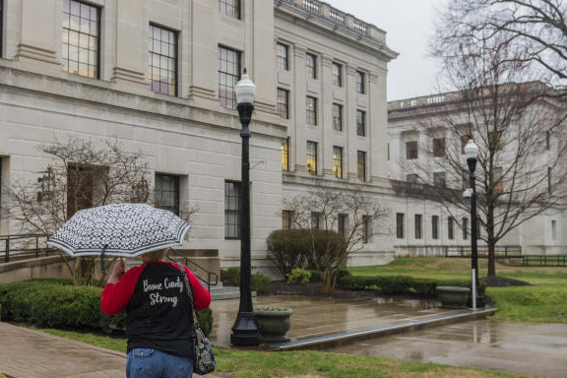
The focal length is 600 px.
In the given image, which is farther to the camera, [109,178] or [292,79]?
[292,79]

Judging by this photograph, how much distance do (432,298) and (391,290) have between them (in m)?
1.49

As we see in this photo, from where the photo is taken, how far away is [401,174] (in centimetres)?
6727

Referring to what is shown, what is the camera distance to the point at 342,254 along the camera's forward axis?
78.7ft

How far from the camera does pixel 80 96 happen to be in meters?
20.2

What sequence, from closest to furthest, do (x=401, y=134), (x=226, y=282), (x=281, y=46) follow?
(x=226, y=282), (x=281, y=46), (x=401, y=134)

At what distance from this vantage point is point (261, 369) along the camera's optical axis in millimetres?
8512

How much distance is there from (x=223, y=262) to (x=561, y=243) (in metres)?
53.2

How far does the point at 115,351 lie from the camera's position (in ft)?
28.6

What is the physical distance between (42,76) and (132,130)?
3920 mm

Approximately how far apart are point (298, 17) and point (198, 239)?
906 inches

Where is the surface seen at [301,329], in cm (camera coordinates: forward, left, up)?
(1320, -38, -307)

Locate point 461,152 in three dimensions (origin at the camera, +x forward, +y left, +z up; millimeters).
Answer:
(27749, -7813, 1629)

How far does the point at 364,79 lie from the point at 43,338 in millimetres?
43099

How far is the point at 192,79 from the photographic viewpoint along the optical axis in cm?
2491

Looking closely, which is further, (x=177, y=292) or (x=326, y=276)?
(x=326, y=276)

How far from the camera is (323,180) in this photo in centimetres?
4352

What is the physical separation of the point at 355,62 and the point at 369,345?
3850cm

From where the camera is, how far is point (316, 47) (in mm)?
44298

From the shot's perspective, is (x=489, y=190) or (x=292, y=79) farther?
(x=292, y=79)

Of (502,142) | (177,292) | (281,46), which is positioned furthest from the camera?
(281,46)

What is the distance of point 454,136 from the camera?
27.7 metres

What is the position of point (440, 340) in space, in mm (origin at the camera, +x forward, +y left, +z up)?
(13050, -3283, -3196)
